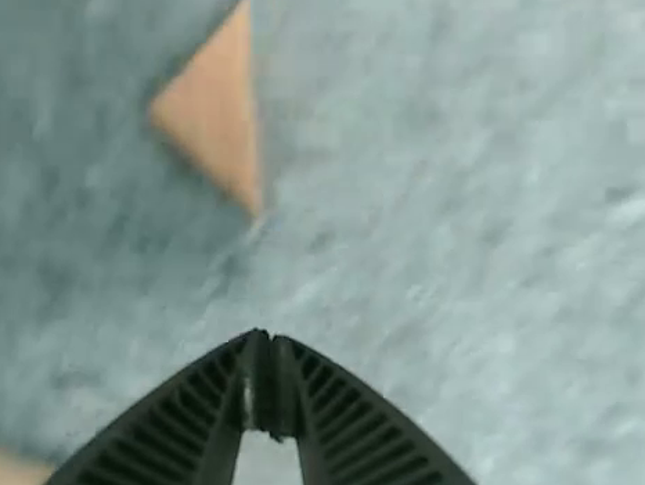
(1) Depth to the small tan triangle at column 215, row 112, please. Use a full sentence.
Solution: Seen from the camera, the small tan triangle at column 215, row 112 lies at a depth of 6.0 inches.
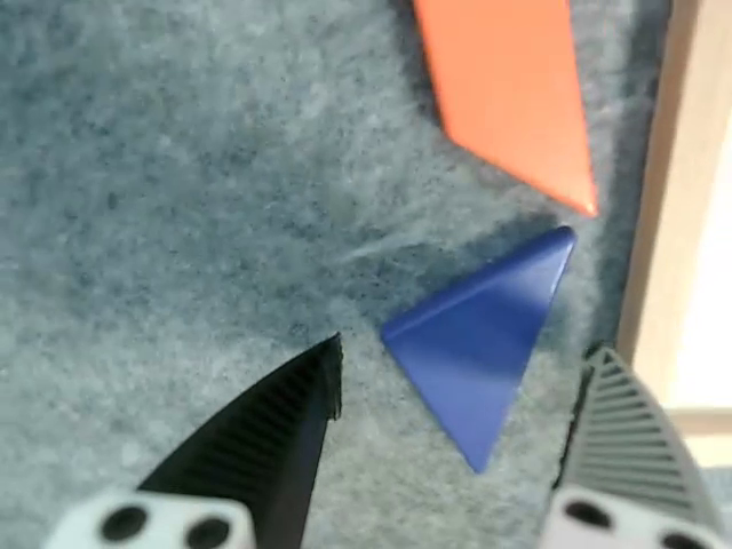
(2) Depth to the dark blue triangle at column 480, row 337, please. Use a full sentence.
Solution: Seen from the camera, the dark blue triangle at column 480, row 337 lies at a depth of 4.6 inches.
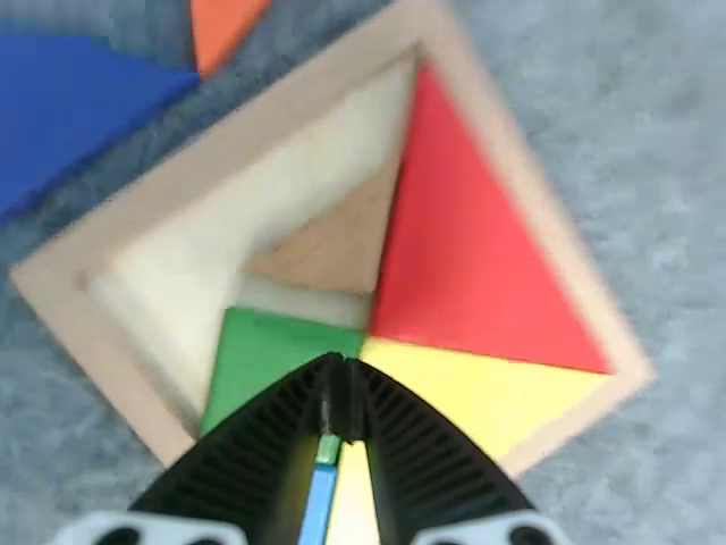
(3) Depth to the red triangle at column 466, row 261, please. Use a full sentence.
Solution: Seen from the camera, the red triangle at column 466, row 261 lies at a depth of 5.3 inches.
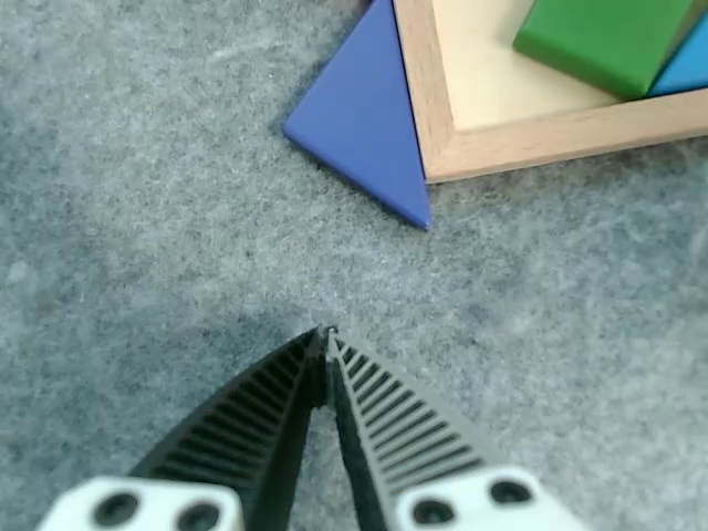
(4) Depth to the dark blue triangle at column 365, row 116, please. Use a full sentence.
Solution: Seen from the camera, the dark blue triangle at column 365, row 116 lies at a depth of 5.0 inches.
